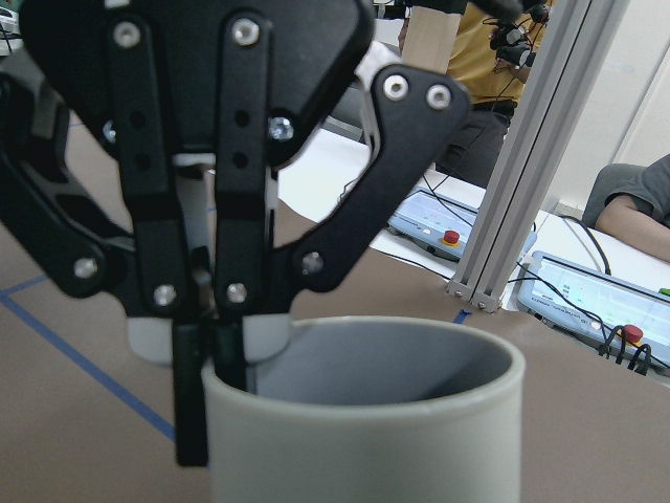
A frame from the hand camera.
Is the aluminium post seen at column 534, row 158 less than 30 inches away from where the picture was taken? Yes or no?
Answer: yes
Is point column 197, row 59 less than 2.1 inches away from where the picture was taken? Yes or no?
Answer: no
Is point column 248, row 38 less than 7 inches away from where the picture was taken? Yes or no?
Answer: yes
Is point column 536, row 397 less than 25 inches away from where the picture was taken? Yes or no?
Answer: yes
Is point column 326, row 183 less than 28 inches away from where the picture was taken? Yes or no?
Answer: no
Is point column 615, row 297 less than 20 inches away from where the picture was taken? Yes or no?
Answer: no
